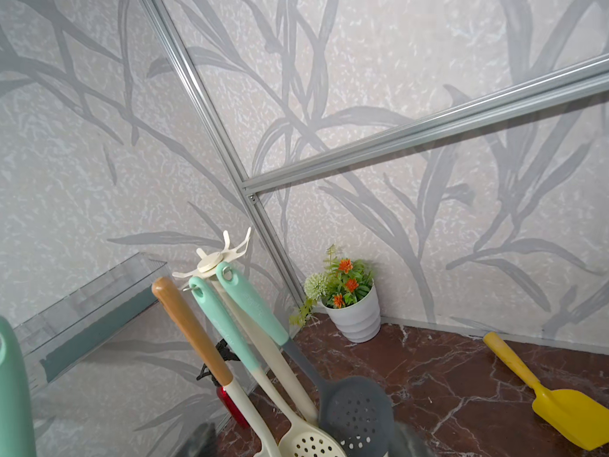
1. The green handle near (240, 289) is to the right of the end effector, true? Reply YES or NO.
NO.
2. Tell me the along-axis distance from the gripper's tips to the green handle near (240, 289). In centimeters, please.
17.2 cm forward.
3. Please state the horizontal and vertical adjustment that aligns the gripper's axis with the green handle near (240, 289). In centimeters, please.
5.6 cm left, 5.2 cm down.
